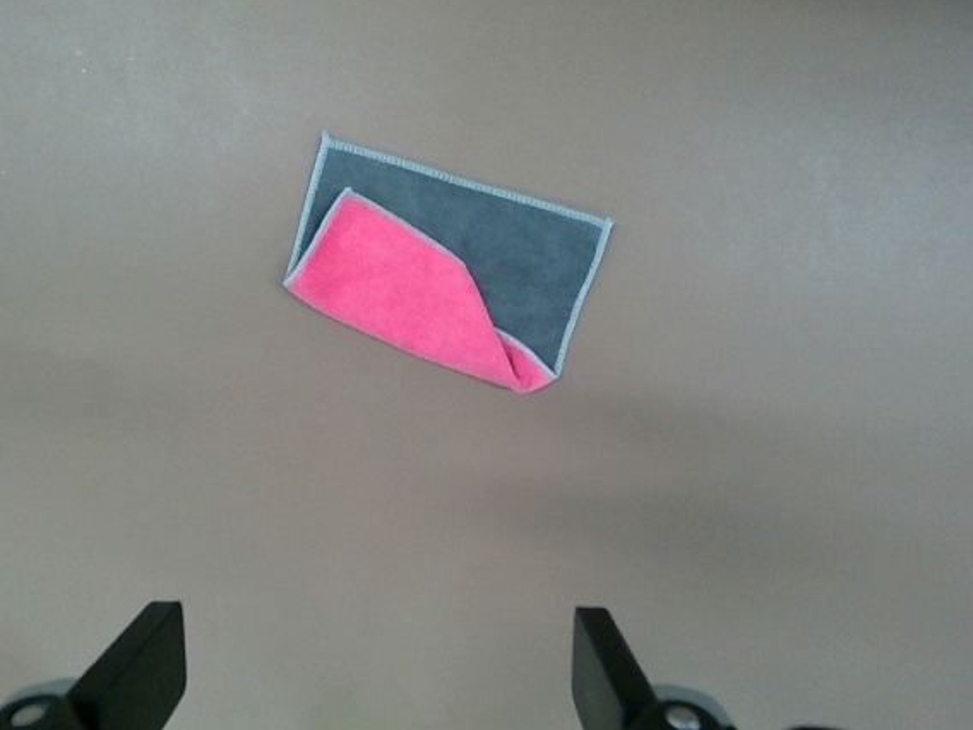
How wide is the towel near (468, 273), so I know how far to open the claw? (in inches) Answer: It's about 5.8 inches across.
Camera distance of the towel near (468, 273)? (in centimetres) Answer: Roughly 54.6 centimetres from the viewpoint.
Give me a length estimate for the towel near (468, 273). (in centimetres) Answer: 24.2 centimetres, roughly.
